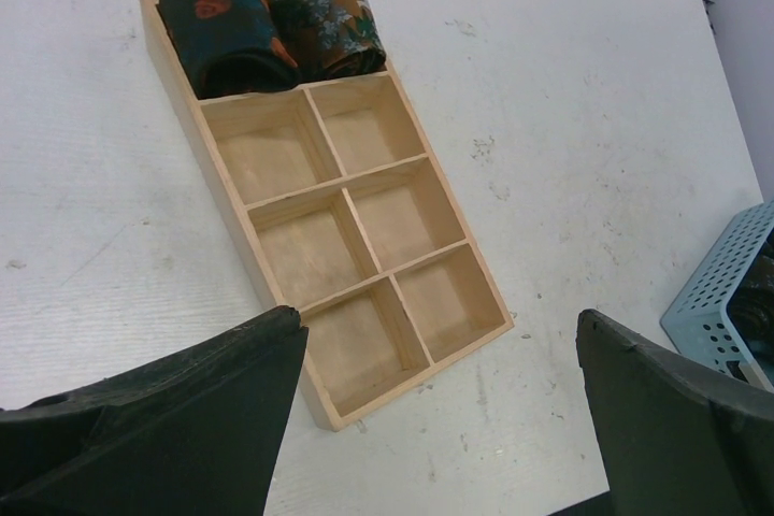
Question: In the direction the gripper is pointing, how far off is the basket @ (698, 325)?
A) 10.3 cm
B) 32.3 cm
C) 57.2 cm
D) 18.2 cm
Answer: D

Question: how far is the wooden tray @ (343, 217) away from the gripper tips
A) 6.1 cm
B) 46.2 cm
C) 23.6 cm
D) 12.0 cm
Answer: C

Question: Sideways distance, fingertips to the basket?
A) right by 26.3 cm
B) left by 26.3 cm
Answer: A

